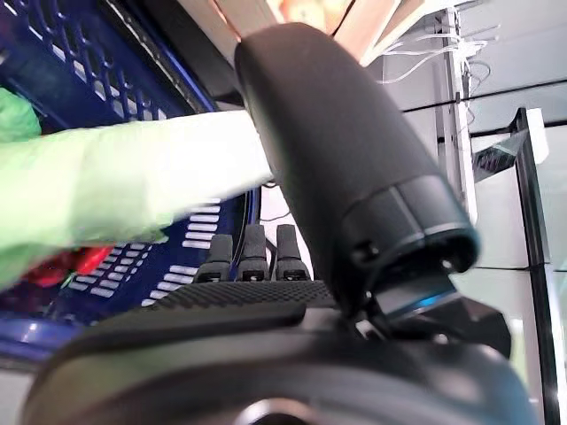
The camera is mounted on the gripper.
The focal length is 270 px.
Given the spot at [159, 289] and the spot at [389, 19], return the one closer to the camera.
the spot at [389, 19]
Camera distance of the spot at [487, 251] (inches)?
approximately 55.9 inches
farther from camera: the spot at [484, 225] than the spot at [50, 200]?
yes
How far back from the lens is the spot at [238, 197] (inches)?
approximately 15.8 inches
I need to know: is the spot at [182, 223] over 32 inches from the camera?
no
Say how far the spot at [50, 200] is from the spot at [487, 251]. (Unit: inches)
approximately 70.1 inches
